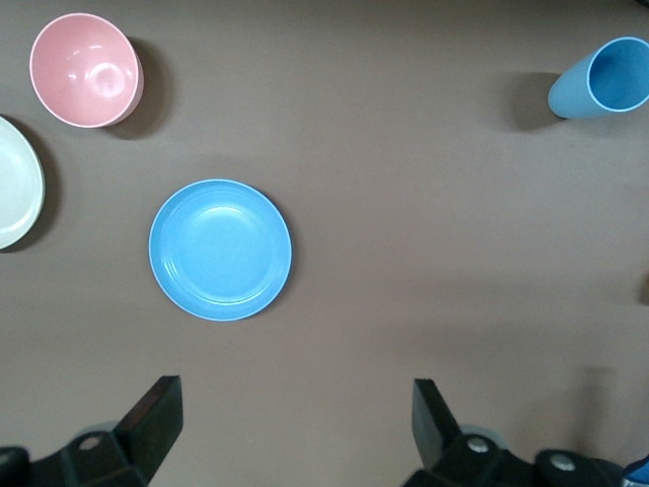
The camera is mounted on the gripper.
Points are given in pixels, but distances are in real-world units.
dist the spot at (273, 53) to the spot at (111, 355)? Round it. 50 cm
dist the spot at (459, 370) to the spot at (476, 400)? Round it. 5 cm
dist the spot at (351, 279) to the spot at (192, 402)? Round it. 31 cm
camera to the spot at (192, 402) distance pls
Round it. 60 cm
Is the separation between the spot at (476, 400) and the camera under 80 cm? Yes
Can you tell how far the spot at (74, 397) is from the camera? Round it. 60 cm
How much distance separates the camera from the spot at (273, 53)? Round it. 53 cm
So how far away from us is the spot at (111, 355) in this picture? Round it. 59 cm
